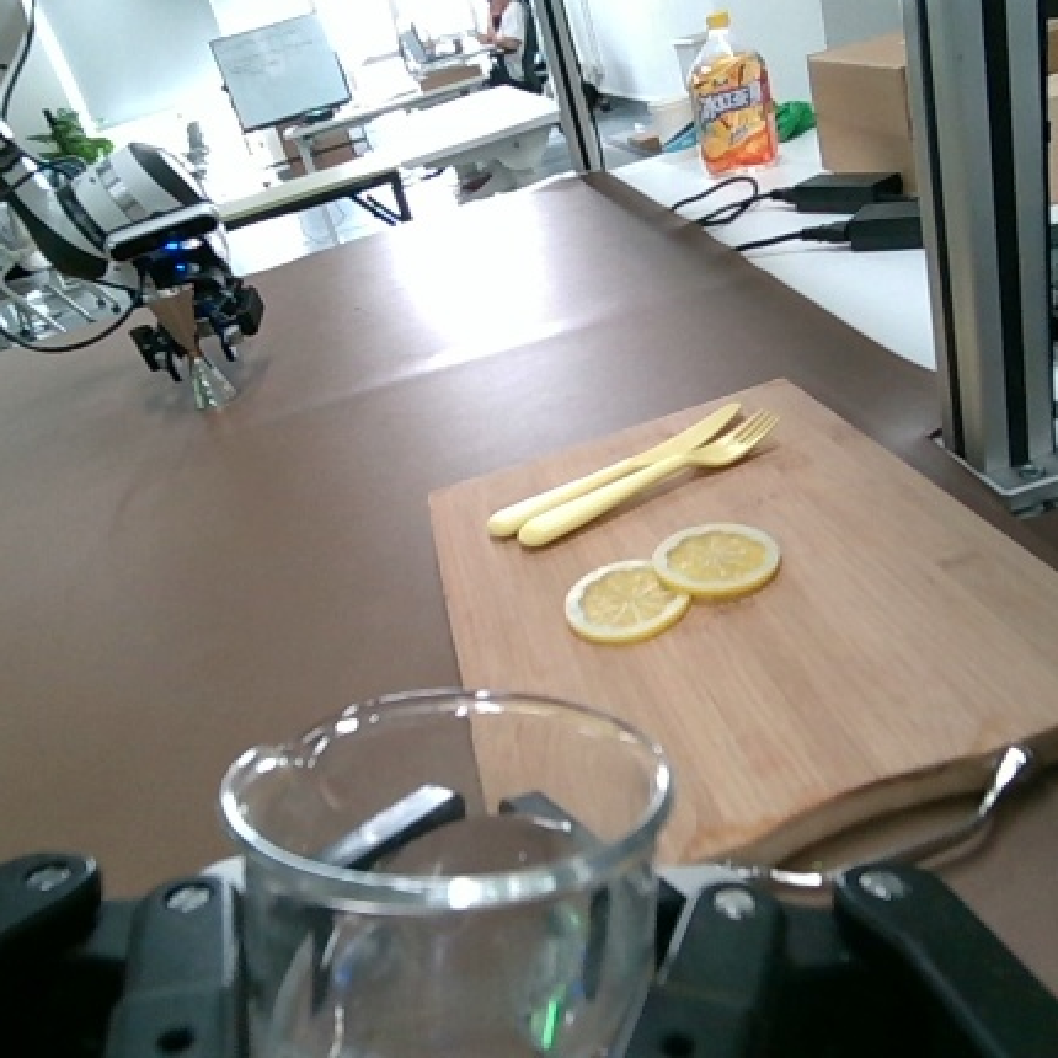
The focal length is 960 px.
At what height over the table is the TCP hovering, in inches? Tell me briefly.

To bring its tips level with the table, the hand must descend 5.7 inches.

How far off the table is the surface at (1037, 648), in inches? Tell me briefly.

Measured up from the table, the surface at (1037, 648) is at 0.7 inches.

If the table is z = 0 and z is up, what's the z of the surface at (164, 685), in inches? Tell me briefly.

Relative to the table, the height of the surface at (164, 685) is 0.0 inches.

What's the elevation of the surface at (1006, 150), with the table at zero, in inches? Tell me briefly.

The surface at (1006, 150) is 6.4 inches above the table.

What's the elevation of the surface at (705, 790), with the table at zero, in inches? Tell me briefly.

The surface at (705, 790) is 0.7 inches above the table.

